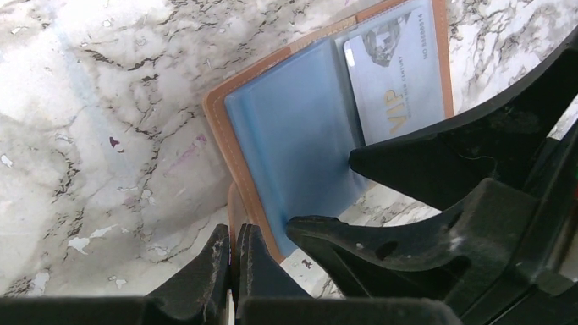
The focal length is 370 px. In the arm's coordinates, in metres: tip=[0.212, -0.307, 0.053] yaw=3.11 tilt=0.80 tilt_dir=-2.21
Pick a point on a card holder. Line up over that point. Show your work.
Card holder: pixel (282, 116)
Going straight down, the gripper lands at: (201, 207)
Offset right in the image ≈ 0.040 m
Offset up in the image ≈ 0.043 m
Image right, in the arm's axes = (cos(yaw), sin(yaw)) = (cos(3.11), sin(3.11)) = (-1.000, 0.032)
Image up, in the arm's axes = (-sin(yaw), cos(yaw)) = (-0.032, -1.000)
Move = offset right × image right + offset up × image up = 0.040 × (-1.000, 0.032) + 0.043 × (-0.032, -1.000) = (-0.041, -0.042) m
New position = tip + move = (0.212, -0.307) + (-0.041, -0.042) = (0.171, -0.349) m
Length of the move = √((-0.041)² + (-0.042)²) = 0.059 m
Already lined up (within 0.02 m)? 0.059 ≥ 0.02, so no
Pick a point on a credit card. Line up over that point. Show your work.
Credit card: pixel (392, 54)
Going straight down, the gripper lands at: (201, 207)
Offset right in the image ≈ 0.112 m
Offset up in the image ≈ 0.077 m
Image right, in the arm's axes = (cos(yaw), sin(yaw)) = (cos(3.11), sin(3.11)) = (-1.000, 0.032)
Image up, in the arm's axes = (-sin(yaw), cos(yaw)) = (-0.032, -1.000)
Move = offset right × image right + offset up × image up = 0.112 × (-1.000, 0.032) + 0.077 × (-0.032, -1.000) = (-0.114, -0.073) m
New position = tip + move = (0.212, -0.307) + (-0.114, -0.073) = (0.098, -0.380) m
Length of the move = √((-0.114)² + (-0.073)²) = 0.135 m
Already lined up (within 0.02 m)? 0.135 ≥ 0.02, so no
